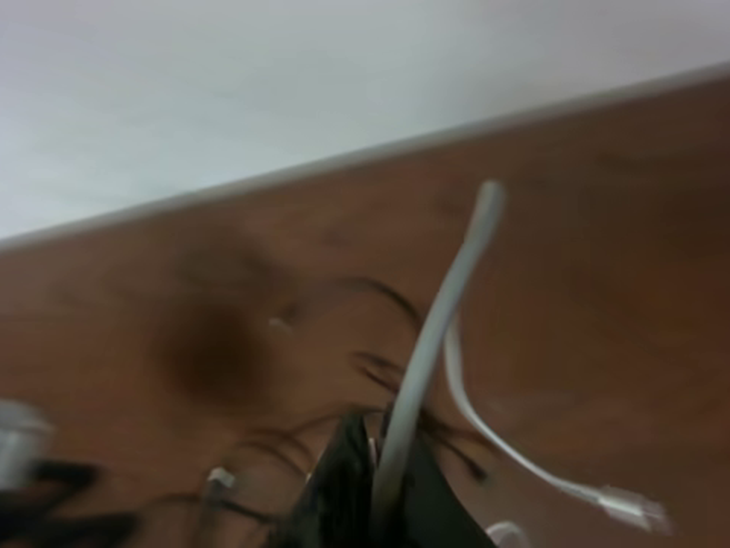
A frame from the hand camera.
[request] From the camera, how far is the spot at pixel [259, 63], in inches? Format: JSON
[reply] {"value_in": 18.2}
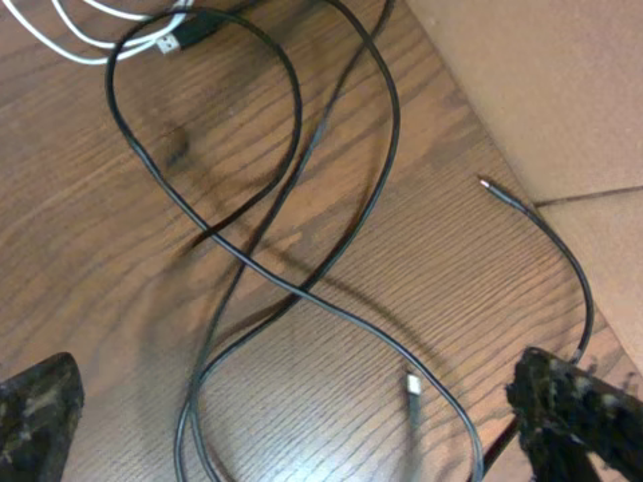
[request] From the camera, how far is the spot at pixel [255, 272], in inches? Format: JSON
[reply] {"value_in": 11.4}
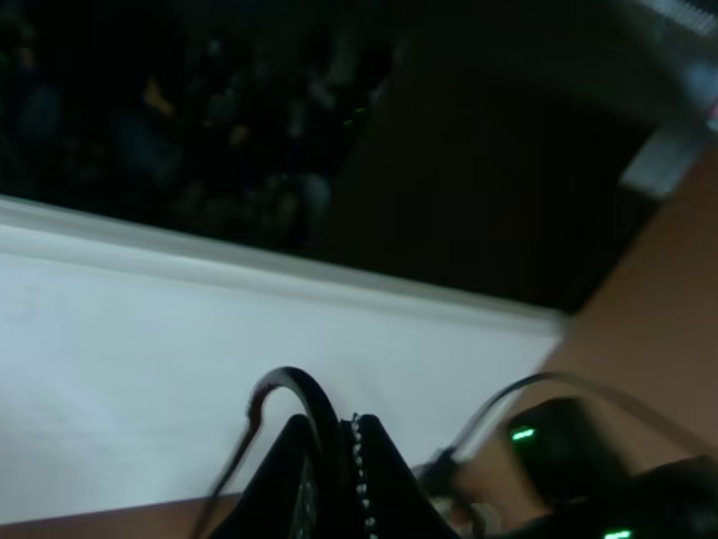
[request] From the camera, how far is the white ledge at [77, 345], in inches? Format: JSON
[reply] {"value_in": 17.6}
